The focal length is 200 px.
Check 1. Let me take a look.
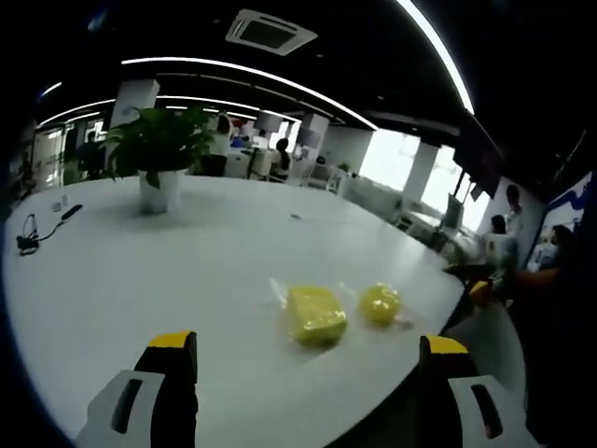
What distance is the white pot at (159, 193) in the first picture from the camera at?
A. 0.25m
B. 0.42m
B

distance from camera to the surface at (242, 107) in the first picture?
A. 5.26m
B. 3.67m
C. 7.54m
A

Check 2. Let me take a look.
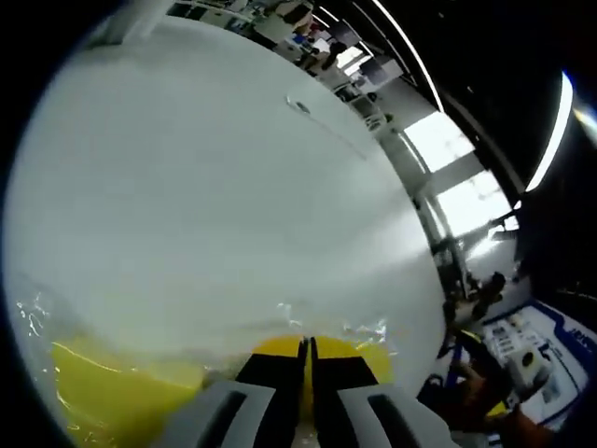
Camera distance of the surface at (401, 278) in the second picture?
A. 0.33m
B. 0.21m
A

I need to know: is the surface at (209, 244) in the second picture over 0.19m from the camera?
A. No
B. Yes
A

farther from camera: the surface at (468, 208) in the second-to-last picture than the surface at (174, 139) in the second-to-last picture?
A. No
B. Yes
B

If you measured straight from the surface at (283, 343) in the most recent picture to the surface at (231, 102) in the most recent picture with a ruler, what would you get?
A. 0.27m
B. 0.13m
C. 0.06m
A

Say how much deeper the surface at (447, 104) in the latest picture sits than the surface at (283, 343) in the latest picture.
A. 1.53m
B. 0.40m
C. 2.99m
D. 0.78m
C

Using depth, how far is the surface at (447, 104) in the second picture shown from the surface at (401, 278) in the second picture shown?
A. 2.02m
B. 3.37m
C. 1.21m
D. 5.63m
D

